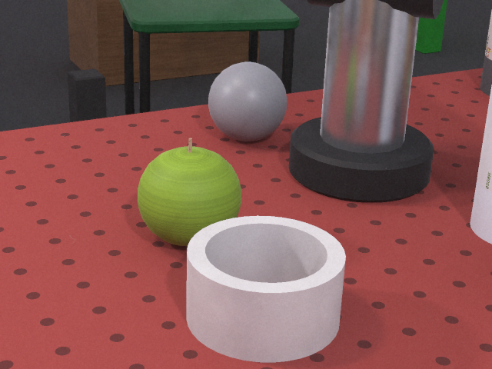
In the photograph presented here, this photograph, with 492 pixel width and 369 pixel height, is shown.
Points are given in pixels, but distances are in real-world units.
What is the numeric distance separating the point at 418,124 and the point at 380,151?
0.18 m

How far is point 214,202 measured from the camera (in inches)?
24.36

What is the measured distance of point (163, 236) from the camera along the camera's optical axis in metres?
0.63

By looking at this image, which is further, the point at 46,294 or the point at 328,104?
the point at 328,104

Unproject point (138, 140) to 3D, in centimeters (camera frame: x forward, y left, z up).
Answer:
(84.1, 10.1, 4.2)

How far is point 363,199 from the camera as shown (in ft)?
2.39

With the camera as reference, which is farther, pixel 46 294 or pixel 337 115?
pixel 337 115

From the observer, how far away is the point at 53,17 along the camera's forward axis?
4051 millimetres

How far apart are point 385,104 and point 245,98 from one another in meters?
0.14

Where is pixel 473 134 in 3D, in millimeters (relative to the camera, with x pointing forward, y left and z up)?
(888, -228, 50)

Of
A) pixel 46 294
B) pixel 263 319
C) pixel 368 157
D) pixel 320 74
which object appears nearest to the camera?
pixel 263 319

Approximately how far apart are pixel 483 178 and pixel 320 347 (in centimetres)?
21.4

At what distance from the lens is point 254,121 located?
80.8 cm

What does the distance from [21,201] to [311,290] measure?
0.30 meters

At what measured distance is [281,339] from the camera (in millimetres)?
522

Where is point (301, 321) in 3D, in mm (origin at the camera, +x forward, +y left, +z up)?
(521, -33, -80)

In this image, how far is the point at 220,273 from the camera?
526 millimetres

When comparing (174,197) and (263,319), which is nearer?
(263,319)

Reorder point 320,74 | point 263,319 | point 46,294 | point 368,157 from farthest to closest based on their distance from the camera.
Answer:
1. point 320,74
2. point 368,157
3. point 46,294
4. point 263,319

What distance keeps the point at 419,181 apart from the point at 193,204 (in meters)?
0.22

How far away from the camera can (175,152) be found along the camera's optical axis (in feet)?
2.09

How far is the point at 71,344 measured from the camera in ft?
1.76

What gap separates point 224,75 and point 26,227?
245 millimetres
